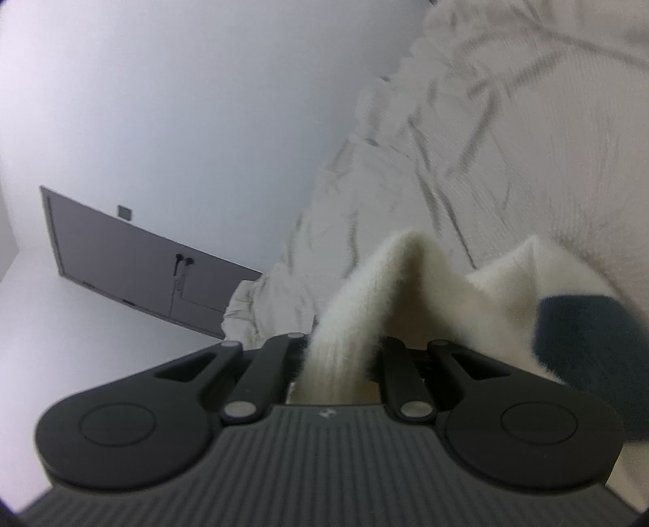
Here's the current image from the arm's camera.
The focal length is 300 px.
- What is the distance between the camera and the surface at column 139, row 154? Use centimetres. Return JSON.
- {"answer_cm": 115.3}
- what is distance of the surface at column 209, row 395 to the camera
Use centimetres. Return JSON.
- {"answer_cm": 6.3}
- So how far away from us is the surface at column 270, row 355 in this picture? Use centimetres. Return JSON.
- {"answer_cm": 8.4}
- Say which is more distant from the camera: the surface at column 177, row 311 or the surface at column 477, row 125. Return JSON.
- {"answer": "surface at column 177, row 311"}
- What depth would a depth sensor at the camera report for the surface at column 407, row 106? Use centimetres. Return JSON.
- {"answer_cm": 47.3}
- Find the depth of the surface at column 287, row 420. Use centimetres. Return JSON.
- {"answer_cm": 5.4}
